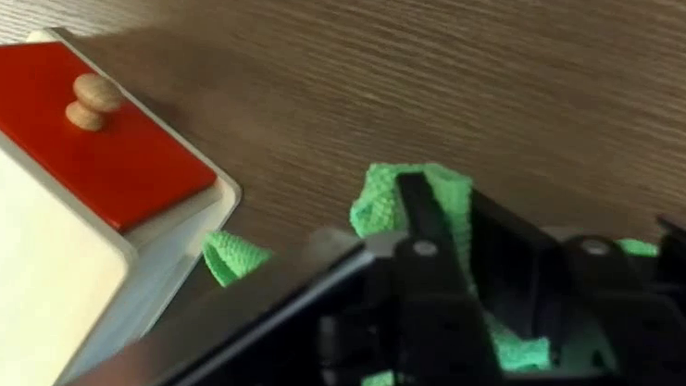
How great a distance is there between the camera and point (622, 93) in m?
0.306

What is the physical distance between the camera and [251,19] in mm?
352

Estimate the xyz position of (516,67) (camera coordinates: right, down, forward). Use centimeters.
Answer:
(8.1, -5.9, 31.7)

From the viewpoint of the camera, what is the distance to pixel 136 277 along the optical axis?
304 mm

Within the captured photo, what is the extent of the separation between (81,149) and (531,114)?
0.209m

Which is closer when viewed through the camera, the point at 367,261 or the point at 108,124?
the point at 367,261

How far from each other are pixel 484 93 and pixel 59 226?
19.8 cm

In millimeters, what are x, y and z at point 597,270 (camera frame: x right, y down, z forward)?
(43, 13, 117)

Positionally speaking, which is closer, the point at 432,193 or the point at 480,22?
the point at 432,193

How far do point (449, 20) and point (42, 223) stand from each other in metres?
0.202

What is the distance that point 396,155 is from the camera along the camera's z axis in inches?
13.65

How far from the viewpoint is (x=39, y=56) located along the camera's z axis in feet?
1.151

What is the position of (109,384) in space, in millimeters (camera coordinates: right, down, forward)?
(-31, 25, 91)

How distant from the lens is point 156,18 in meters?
0.369

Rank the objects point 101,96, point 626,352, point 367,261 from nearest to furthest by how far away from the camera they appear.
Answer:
point 626,352 < point 367,261 < point 101,96

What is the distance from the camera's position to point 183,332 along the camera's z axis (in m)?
0.102

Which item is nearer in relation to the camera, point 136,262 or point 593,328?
point 593,328

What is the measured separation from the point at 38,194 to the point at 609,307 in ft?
0.767

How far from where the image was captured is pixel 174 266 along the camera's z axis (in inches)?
15.08

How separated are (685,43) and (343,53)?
0.511 feet

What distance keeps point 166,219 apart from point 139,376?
0.770 feet

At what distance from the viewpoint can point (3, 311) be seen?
290 millimetres

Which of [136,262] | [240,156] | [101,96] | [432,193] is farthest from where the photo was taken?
[240,156]
